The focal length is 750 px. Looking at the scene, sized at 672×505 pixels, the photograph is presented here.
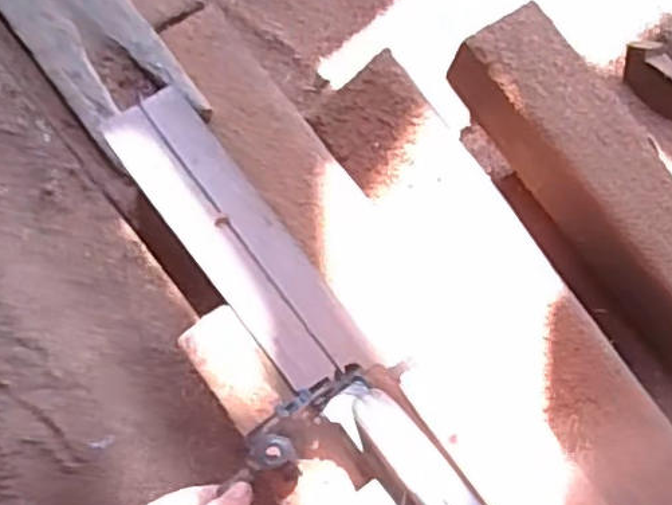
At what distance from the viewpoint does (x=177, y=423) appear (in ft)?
4.764

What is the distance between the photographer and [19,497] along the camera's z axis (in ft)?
4.558

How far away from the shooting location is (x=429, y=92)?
1.286 metres

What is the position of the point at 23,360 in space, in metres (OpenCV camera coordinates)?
(-0.514, 0.196, 1.417)

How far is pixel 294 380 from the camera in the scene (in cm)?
62.7

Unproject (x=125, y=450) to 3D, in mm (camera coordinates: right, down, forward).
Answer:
(-365, 363, 1429)

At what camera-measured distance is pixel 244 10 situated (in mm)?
1536

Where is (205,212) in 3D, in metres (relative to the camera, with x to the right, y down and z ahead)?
(-0.100, -0.028, 0.672)

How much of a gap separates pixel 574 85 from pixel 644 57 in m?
0.298

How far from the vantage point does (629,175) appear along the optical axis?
797 millimetres

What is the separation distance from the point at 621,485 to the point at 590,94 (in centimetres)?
42.8

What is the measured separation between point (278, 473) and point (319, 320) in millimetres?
128

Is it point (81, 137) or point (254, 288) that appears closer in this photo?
point (254, 288)

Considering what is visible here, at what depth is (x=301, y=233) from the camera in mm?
777

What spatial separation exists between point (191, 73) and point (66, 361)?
0.781 metres

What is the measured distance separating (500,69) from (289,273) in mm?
347

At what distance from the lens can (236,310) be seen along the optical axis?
25.54 inches

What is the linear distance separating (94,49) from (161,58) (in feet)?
0.203

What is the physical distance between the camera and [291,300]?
64.8 cm
